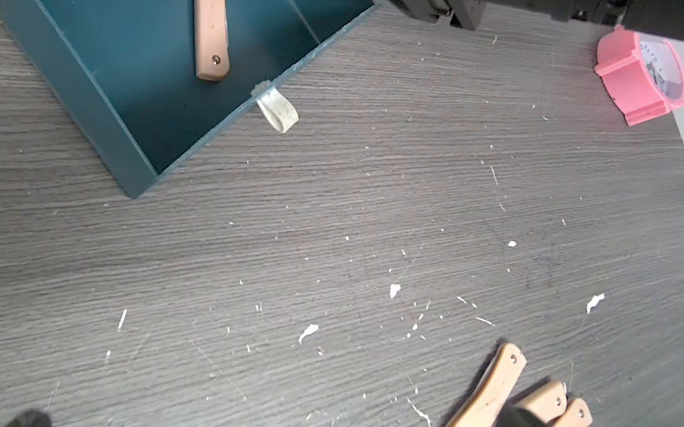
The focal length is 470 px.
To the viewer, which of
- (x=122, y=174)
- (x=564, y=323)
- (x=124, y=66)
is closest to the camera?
(x=122, y=174)

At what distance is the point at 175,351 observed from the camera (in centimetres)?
24.6

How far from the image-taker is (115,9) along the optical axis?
254 mm

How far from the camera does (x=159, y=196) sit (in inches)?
10.03

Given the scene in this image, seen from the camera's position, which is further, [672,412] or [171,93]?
[672,412]

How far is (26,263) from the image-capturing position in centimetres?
20.9

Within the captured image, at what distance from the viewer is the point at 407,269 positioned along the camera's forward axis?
1.162ft

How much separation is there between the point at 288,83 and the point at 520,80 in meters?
0.27

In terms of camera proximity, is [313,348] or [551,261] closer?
[313,348]

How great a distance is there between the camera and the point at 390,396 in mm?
324

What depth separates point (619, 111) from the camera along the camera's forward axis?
594 millimetres

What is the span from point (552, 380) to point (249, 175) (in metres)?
0.30

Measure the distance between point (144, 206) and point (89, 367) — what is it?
82mm

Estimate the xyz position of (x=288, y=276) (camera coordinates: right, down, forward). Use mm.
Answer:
(-35, 36, 295)

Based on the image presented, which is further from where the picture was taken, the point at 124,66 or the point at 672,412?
the point at 672,412

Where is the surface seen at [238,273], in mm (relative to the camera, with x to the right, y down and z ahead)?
(-63, 33, 276)

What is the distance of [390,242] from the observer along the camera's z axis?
1.150 ft

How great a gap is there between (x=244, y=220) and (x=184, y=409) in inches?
4.10

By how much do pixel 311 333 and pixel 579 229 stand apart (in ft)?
1.03

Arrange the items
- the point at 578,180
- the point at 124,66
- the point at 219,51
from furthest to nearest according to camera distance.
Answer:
the point at 578,180, the point at 219,51, the point at 124,66

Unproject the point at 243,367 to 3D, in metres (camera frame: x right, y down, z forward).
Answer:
(-0.058, 0.082, 0.268)

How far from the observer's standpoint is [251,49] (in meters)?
0.31

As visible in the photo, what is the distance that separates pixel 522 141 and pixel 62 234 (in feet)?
1.32
